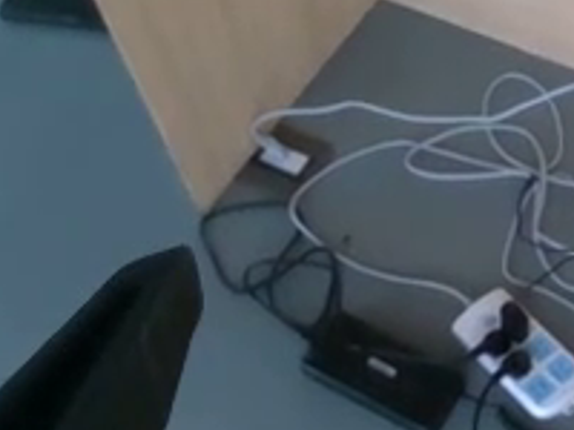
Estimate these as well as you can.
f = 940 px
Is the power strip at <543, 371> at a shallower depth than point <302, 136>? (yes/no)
Yes.
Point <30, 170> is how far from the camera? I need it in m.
Approximately 1.34 m.
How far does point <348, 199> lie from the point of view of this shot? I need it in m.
Approximately 1.24 m.
